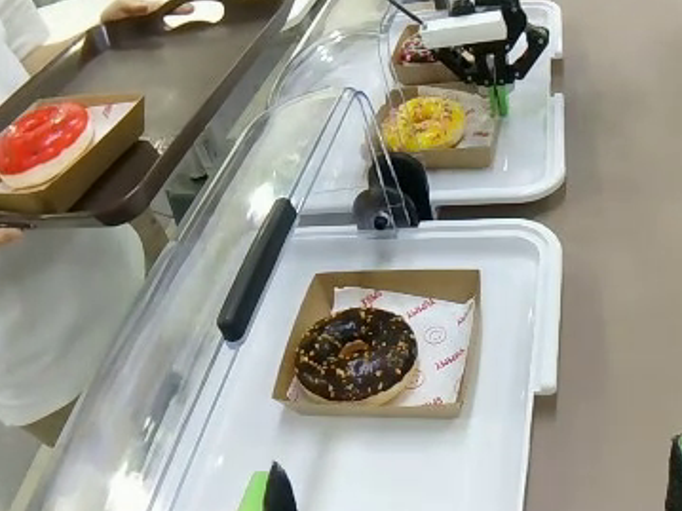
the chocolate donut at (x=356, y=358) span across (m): 0.090
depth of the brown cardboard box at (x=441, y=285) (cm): 55.8
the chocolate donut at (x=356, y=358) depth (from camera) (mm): 506
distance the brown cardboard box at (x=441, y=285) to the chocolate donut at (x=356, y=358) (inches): 3.9
